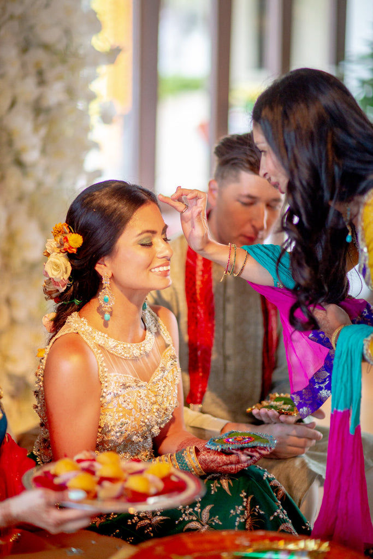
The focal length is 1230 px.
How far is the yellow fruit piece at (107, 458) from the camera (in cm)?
174.9
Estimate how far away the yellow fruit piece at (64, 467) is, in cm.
173.5
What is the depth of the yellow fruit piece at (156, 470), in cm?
174.8
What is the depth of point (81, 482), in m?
1.702
